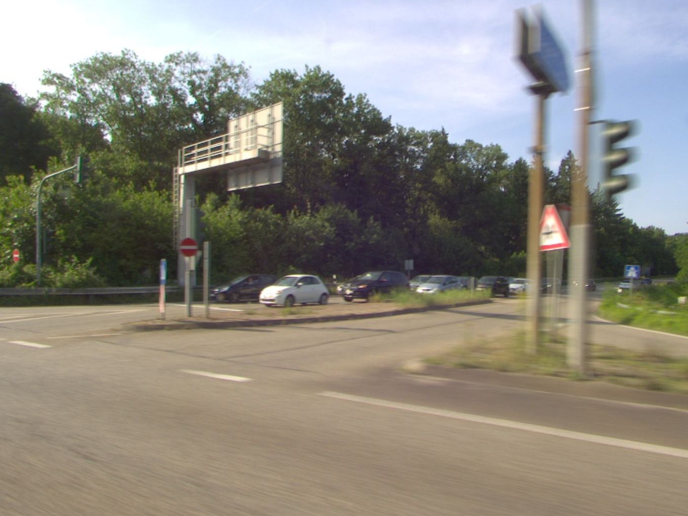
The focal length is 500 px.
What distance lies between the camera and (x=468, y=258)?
58.0 m

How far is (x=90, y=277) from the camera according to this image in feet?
83.2

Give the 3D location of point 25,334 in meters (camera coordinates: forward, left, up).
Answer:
(12.49, 7.69, -1.80)

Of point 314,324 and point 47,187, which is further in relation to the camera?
point 47,187

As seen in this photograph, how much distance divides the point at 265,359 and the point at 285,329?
5196 mm

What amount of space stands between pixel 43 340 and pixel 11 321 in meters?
5.51

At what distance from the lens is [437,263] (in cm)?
5850

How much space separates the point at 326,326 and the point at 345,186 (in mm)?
45277

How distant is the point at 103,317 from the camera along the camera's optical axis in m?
17.3

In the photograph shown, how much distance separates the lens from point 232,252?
33.6m

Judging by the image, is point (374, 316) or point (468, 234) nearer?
point (374, 316)

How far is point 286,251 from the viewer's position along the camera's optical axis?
41.4m

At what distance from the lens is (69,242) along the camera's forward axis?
27.9 m

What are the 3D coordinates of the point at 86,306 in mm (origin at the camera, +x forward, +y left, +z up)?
(22178, 11095, -2028)

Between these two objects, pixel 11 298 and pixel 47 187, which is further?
pixel 47 187

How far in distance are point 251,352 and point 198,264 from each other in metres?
23.0

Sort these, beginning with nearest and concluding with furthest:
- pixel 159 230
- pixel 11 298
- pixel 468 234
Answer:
pixel 11 298
pixel 159 230
pixel 468 234

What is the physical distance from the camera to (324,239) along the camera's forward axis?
42.5m

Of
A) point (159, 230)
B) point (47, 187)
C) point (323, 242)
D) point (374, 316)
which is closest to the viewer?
point (374, 316)

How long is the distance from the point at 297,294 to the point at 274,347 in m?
12.7

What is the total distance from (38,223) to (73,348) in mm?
22261

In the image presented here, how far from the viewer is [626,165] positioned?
675 cm

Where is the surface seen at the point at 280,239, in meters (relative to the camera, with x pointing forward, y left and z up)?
(41.61, 5.19, 1.49)
